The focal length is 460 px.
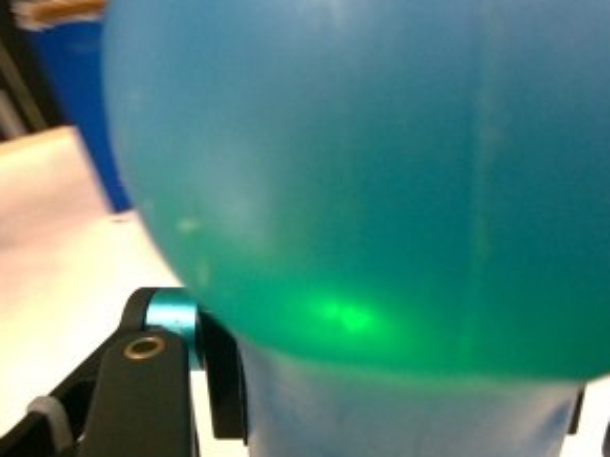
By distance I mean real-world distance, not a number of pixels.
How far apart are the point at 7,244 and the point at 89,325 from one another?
0.149 m

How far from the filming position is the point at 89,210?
442 mm

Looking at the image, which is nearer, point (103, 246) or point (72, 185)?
point (103, 246)

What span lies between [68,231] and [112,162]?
0.076m

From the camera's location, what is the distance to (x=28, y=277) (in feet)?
1.222

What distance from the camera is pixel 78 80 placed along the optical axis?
1.177ft

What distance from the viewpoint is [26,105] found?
0.609m

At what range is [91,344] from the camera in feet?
1.022

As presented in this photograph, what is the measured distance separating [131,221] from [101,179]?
44mm

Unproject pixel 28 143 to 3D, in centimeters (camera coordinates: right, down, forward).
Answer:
(-33.6, -10.3, 57.5)

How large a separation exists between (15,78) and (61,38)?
314 millimetres

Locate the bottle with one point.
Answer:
[432,175]

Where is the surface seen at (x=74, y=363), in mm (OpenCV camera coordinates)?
(-148, 88, 300)

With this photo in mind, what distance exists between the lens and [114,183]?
41.3cm

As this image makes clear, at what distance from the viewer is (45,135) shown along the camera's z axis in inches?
23.22

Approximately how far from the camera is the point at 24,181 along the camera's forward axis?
49.8cm

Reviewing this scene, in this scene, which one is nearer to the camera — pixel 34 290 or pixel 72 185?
pixel 34 290
